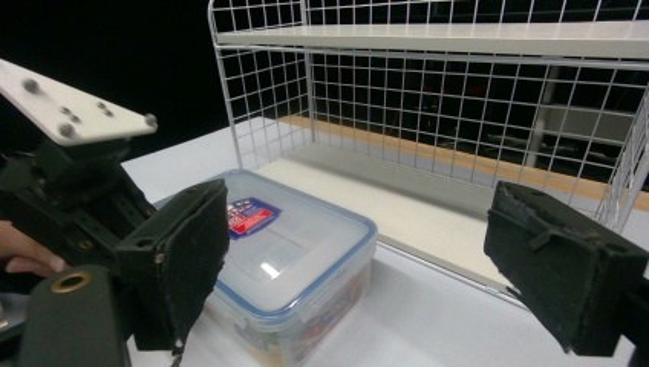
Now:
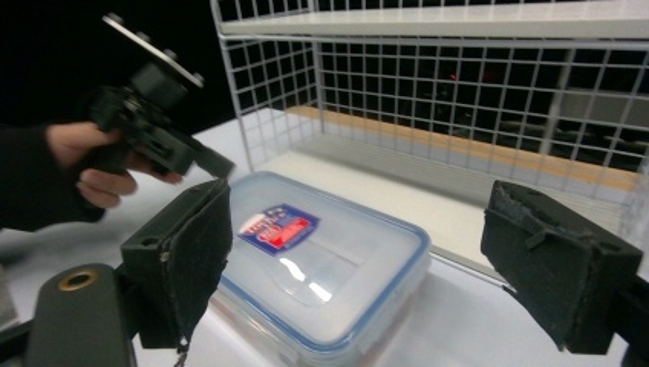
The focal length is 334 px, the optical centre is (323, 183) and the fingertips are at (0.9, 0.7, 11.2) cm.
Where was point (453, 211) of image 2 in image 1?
[436, 217]
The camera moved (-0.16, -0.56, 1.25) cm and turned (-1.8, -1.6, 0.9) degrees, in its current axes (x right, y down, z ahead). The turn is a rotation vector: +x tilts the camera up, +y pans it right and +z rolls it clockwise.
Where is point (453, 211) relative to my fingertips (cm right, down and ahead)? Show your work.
In image 1: (436, 217)
Lens distortion: small
Corrected for the turn = (436, 217) rotated by (1.8, 1.6, -0.9) degrees = (447, 205)
Disparity in x = 447 - 453 = -6 px, too small to triangulate
Depth by eye ~ 34.9 cm
Right of the camera = (x - centre x) * depth / focal length = (453 - 323) * 34.9 / 334 = 13.6 cm
Down from the camera = (y - centre y) * depth / focal length = (211 - 183) * 34.9 / 334 = 2.9 cm
From the fingertips = (right, down, depth) - fingertips = (13.6, 2.9, 34.9) - (0.9, 0.7, 11.2) = (12.7, 2.2, 23.7) cm
If I closed now, would that point be between the fingertips? no
